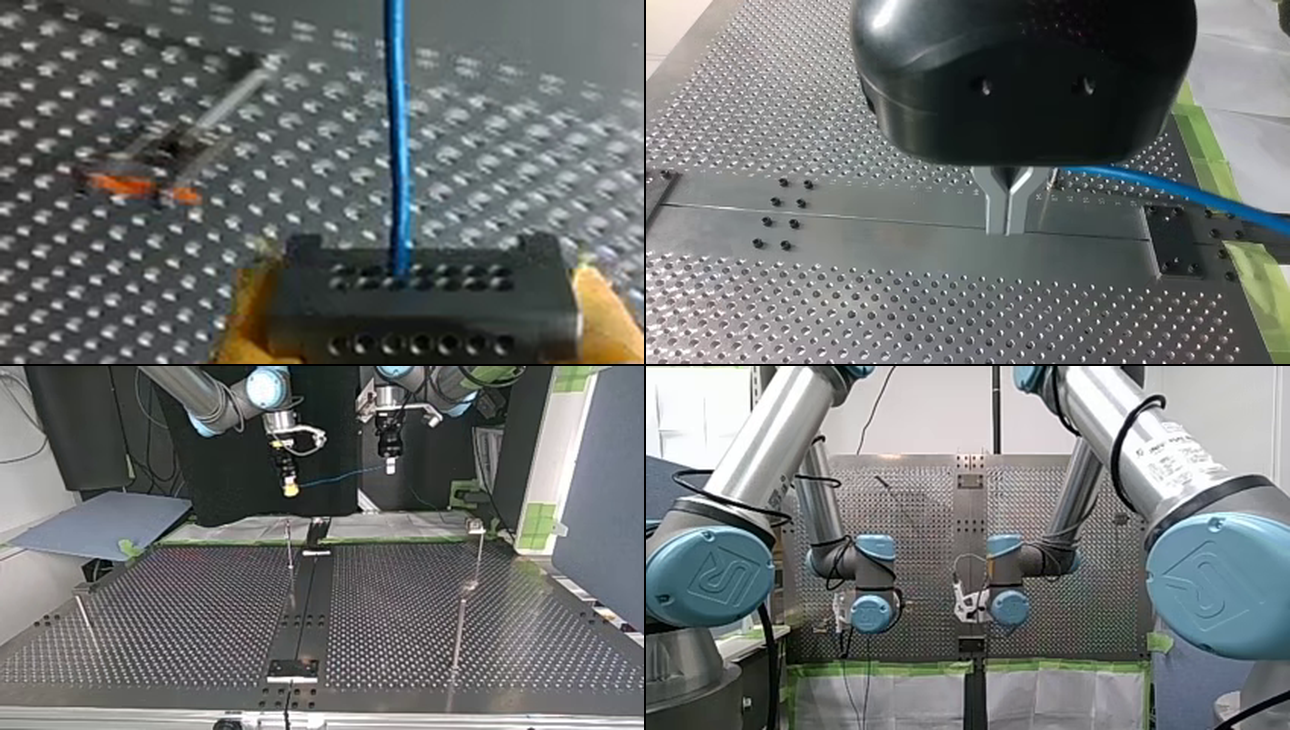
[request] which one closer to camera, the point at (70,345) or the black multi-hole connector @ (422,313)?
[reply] black multi-hole connector @ (422,313)
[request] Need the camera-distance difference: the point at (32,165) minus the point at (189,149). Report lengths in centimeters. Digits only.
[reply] 15.2
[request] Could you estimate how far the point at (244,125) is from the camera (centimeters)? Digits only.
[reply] 43.8
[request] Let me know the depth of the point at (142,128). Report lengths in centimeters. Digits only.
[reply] 44.8
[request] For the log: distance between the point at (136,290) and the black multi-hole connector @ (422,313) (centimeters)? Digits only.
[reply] 37.7
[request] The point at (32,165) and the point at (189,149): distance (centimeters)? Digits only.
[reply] 18.3
